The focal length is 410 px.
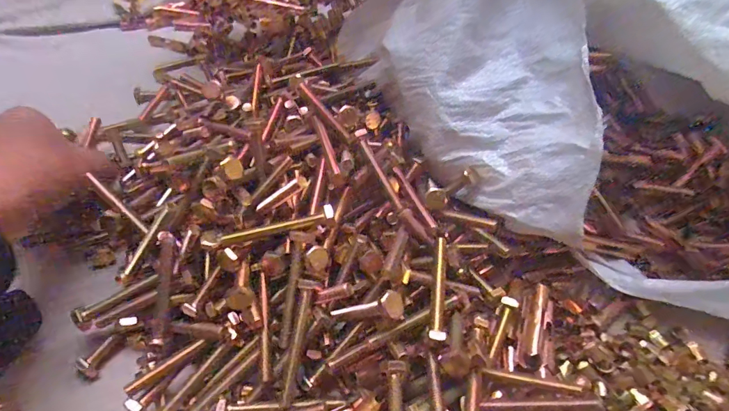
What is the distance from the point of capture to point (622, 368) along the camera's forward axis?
23.0 cm

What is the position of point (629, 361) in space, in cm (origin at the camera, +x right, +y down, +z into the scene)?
(14.9, 8.8, 23.0)

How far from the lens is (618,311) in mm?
253

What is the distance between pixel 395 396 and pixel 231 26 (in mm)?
457

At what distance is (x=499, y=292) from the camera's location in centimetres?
25.0

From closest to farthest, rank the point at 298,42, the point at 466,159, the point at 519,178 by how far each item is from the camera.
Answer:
the point at 519,178 < the point at 466,159 < the point at 298,42

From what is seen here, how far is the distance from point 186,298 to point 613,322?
25.7cm

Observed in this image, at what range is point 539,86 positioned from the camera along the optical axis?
0.835 ft

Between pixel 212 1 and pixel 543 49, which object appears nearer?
pixel 543 49

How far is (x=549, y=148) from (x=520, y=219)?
4.5 centimetres

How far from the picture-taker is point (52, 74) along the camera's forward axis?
464mm

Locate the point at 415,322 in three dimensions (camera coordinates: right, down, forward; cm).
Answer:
(2.8, 6.5, 22.6)

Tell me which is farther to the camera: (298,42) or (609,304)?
(298,42)

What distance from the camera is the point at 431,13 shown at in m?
0.272

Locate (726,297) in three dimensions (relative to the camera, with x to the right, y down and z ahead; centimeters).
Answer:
(20.7, 5.2, 23.4)

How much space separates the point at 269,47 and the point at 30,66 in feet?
0.887

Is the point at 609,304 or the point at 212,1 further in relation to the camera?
the point at 212,1

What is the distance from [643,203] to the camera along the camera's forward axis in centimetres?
27.5

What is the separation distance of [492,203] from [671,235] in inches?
4.69

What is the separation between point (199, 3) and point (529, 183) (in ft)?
1.512

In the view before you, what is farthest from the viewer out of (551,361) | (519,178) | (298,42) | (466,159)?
(298,42)

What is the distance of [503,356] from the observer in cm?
23.7

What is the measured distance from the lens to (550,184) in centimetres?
23.8
